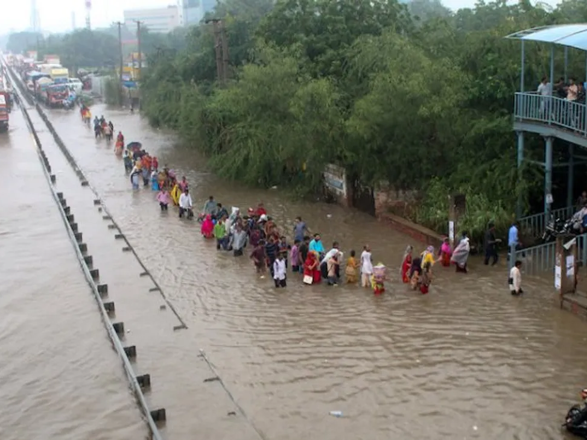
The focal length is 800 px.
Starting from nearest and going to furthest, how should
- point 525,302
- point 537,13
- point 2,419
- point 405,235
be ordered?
point 2,419
point 525,302
point 405,235
point 537,13

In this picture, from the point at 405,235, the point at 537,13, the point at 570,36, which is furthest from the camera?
the point at 537,13

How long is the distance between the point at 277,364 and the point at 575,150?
12.5 m

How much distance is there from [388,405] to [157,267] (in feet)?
33.0

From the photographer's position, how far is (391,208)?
2445 cm

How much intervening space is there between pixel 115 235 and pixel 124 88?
53.4 metres

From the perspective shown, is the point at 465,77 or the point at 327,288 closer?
the point at 327,288

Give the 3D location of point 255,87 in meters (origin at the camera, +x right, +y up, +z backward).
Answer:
(-1.38, 4.84, -29.34)

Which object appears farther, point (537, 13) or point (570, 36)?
point (537, 13)

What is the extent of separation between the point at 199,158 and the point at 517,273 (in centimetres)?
2553

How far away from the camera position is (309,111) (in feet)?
84.9

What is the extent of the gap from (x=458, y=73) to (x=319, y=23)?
1212cm

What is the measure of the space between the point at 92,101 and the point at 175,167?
43.4 metres

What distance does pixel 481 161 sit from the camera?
2257 centimetres

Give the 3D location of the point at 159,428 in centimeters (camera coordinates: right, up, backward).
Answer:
(-189, -295, -1146)

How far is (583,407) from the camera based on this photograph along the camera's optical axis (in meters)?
10.4

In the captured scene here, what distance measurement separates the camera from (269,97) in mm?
29364

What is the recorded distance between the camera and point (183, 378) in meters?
13.3

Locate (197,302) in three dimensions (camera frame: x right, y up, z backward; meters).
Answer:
(-2.06, -1.77, -17.40)

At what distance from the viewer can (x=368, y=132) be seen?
23411 millimetres

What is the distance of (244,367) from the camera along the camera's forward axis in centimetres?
1353

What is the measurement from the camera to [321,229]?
2378 cm

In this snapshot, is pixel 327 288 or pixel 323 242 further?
pixel 323 242
